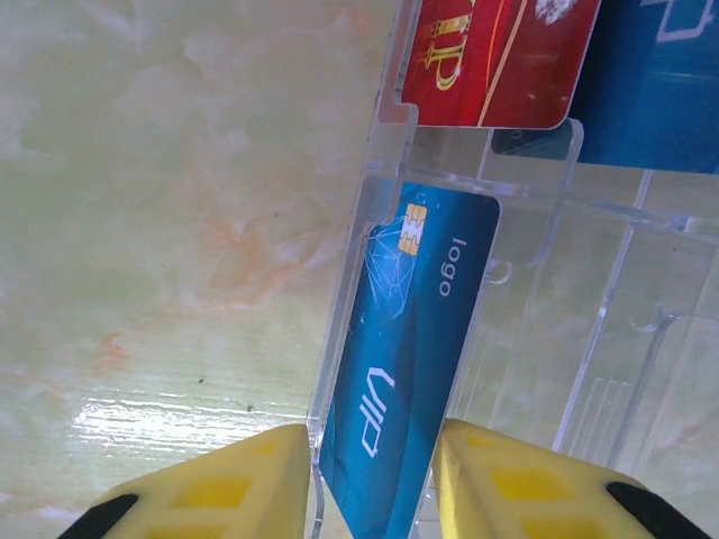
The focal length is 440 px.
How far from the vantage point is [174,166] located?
119 millimetres

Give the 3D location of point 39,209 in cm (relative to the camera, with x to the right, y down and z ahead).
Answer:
(-8.9, -1.7, 11.9)

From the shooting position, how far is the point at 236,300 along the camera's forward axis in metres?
0.128

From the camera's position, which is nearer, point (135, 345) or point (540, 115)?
point (540, 115)

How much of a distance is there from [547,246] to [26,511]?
182mm

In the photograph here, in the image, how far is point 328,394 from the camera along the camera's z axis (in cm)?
13.4

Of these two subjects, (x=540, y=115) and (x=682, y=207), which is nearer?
(x=540, y=115)

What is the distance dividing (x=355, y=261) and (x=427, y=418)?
0.172 ft

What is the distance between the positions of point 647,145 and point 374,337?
66 millimetres

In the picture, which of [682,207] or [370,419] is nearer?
[370,419]

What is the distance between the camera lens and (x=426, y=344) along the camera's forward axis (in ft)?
0.297

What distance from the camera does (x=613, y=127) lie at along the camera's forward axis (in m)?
0.079

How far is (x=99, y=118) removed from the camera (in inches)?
4.54

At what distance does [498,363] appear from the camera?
5.49 inches

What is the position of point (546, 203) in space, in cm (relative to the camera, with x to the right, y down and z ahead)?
(5.3, -1.9, 12.7)

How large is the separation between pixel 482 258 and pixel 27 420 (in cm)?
14.1

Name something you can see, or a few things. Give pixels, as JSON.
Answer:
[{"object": "clear stand", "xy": [540, 337]}]

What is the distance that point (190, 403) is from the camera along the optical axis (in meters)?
0.134
